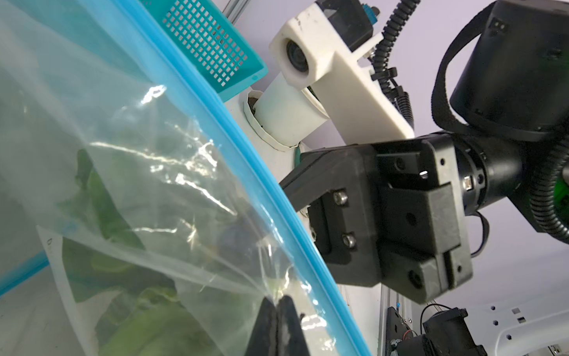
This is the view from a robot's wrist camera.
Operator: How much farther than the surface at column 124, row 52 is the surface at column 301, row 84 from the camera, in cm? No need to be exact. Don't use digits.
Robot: six centimetres
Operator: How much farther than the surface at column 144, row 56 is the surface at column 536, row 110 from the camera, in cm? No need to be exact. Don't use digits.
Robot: seven centimetres
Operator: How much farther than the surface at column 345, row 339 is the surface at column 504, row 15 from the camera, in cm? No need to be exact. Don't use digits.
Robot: three centimetres
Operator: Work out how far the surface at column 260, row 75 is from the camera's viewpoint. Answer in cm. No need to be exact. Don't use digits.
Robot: forty-seven centimetres
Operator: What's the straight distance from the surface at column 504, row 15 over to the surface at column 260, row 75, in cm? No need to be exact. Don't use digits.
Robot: thirty-nine centimetres
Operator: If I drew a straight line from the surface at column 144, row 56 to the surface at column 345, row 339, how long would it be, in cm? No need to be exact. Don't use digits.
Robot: ten centimetres
